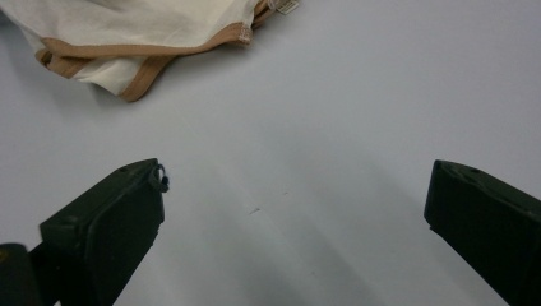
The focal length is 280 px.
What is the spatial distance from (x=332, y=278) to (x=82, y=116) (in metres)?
0.188

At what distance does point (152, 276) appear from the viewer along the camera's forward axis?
0.132 meters

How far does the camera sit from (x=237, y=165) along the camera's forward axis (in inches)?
6.43

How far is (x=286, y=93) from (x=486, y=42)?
166 millimetres

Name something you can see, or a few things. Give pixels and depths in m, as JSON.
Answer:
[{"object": "cloth", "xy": [146, 51], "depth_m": 0.188}]

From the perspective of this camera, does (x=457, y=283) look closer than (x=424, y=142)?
Yes

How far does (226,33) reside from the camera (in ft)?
0.663

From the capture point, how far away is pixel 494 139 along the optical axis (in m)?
0.167

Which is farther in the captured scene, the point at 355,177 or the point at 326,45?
the point at 326,45

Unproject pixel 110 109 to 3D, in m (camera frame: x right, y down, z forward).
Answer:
(-0.111, -0.030, 0.192)

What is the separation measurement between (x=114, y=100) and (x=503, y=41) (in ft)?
0.976

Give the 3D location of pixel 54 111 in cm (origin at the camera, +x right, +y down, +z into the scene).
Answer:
(-15.1, -2.9, 19.3)

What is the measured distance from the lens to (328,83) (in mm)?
197

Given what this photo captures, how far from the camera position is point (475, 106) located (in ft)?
0.595

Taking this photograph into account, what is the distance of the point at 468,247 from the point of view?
77 millimetres

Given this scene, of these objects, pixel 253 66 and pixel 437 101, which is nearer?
pixel 437 101

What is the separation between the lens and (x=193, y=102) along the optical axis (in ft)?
0.628

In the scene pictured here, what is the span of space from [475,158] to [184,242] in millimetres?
169
